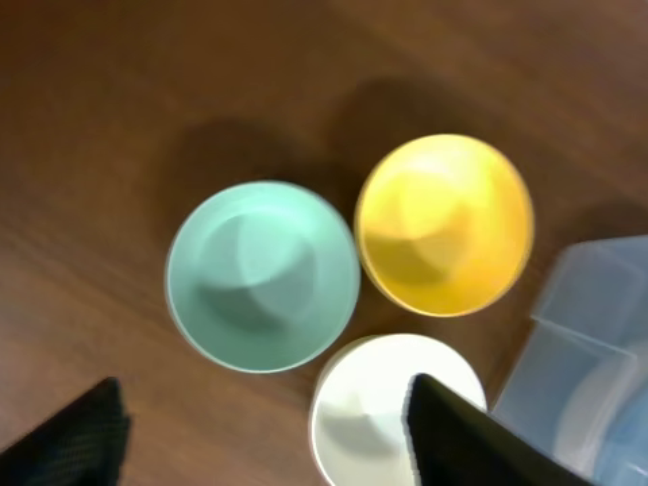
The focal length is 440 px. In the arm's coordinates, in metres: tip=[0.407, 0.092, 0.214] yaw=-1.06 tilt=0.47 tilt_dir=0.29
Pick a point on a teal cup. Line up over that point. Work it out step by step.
Teal cup: pixel (262, 270)
Spot straight below the gripper: (236, 290)
Gap right in the image ≈ 0.019 m
Gap up in the image ≈ 0.015 m
Image right, in the arm's axes = (cos(yaw), sin(yaw)) = (cos(-1.06), sin(-1.06)) = (0.489, -0.872)
Image up, in the arm's axes = (-sin(yaw), cos(yaw)) = (0.872, 0.489)
Move = gap right × image right + gap up × image up = 0.019 × (0.489, -0.872) + 0.015 × (0.872, 0.489) = (0.022, -0.009) m
Goal = tip + move = (0.407, 0.092) + (0.022, -0.009) = (0.429, 0.083) m
Length of the move = √(0.022² + (-0.009)²) = 0.024 m
Already lined up (within 0.02 m)? 0.024 ≥ 0.02, so no
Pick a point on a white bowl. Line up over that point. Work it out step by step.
White bowl: pixel (358, 431)
Spot straight below the gripper: (236, 290)
Gap right in the image ≈ 0.092 m
Gap up in the image ≈ -0.106 m
Image right, in the arm's axes = (cos(yaw), sin(yaw)) = (cos(-1.06), sin(-1.06)) = (0.489, -0.872)
Image up, in the arm's axes = (-sin(yaw), cos(yaw)) = (0.872, 0.489)
Move = gap right × image right + gap up × image up = 0.092 × (0.489, -0.872) + (-0.106) × (0.872, 0.489) = (-0.047, -0.132) m
Goal = tip + move = (0.407, 0.092) + (-0.047, -0.132) = (0.360, -0.040) m
Length of the move = √((-0.047)² + (-0.132)²) = 0.140 m
Already lined up (within 0.02 m)? 0.140 ≥ 0.02, so no
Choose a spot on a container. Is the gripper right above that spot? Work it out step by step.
Container: pixel (598, 402)
Spot straight below the gripper: (236, 290)
Gap right in the image ≈ 0.203 m
Gap up in the image ≈ -0.054 m
Image right, in the arm's axes = (cos(yaw), sin(yaw)) = (cos(-1.06), sin(-1.06)) = (0.489, -0.872)
Image up, in the arm's axes = (-sin(yaw), cos(yaw)) = (0.872, 0.489)
Move = gap right × image right + gap up × image up = 0.203 × (0.489, -0.872) + (-0.054) × (0.872, 0.489) = (0.052, -0.203) m
Goal = tip + move = (0.407, 0.092) + (0.052, -0.203) = (0.459, -0.111) m
Length of the move = √(0.052² + (-0.203)²) = 0.210 m
Lined up (within 0.02 m)? 0.210 ≥ 0.02, so no
